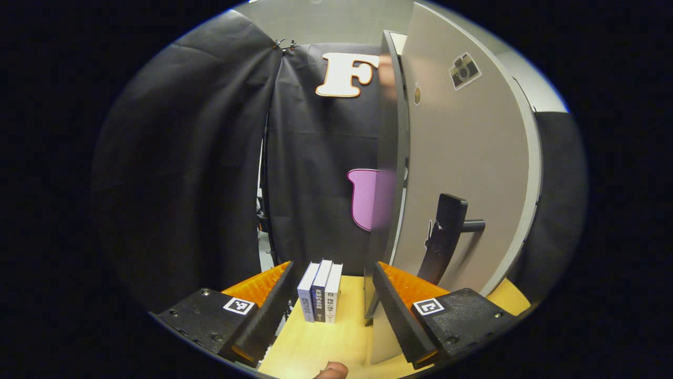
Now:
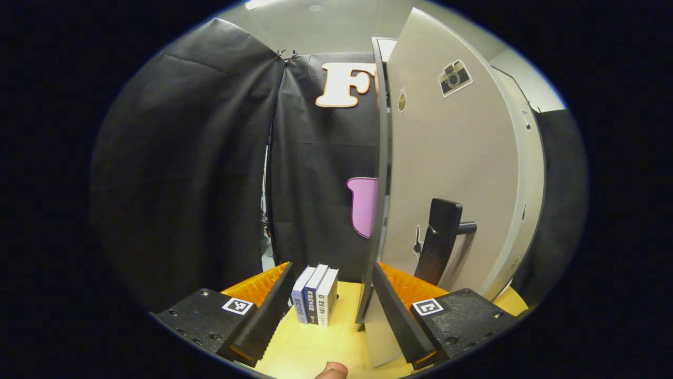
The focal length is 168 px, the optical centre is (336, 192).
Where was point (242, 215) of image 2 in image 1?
[238, 211]
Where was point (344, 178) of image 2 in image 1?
[344, 170]
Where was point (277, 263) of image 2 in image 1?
[276, 260]
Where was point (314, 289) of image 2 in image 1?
[323, 287]
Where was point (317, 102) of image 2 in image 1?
[318, 91]
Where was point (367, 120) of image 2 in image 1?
[370, 111]
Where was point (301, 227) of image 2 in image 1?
[299, 221]
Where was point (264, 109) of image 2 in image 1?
[260, 98]
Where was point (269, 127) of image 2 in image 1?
[265, 116]
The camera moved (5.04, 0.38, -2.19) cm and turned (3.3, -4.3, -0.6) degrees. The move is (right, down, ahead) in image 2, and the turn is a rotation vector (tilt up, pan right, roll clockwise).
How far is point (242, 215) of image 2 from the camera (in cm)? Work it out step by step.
Match in image 1: (238, 211)
Lens distortion: too large to triangulate
Estimated depth ≈ 57.7 cm
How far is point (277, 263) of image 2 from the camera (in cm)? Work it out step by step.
Match in image 1: (276, 260)
Lens distortion: too large to triangulate
Estimated depth ≈ 71.3 cm
